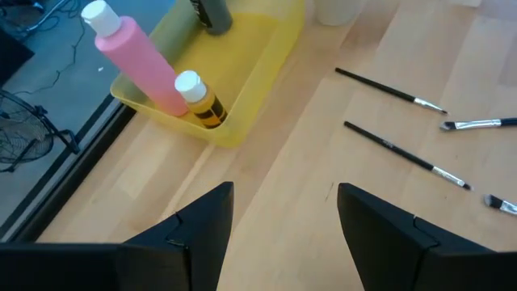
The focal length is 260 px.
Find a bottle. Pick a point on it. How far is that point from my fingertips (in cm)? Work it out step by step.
Where the fingertips would meet: pixel (285, 193), depth ≈ 11.0 cm
Bottle: pixel (123, 41), depth ≈ 26.6 cm
Forward = object depth − fingertip depth = 26.6 − 11.0 = 15.6 cm
Right of the fingertips ≈ -15.1 cm
Down from the fingertips ≈ -12.8 cm
Straight-line distance = √(forward² + right² + down²) = √(15.6² + (-15.1)² + (-12.8)²) = 25.2 cm
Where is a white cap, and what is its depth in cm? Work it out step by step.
Position in the image: (189, 85)
Edges: (180, 73), (201, 99)
Span in pixels = √((201 − 180)² + (99 − 73)²) = 33 px
Actual span ≈ 3.4 cm
Depth = focal length × actual span / span in pixels = 260 × 3.4 / 33 = 26.8 cm
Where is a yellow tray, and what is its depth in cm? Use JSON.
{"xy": [236, 59], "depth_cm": 40.5}
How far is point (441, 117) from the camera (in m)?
0.29
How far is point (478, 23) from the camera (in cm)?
33.2
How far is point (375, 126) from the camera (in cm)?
30.8
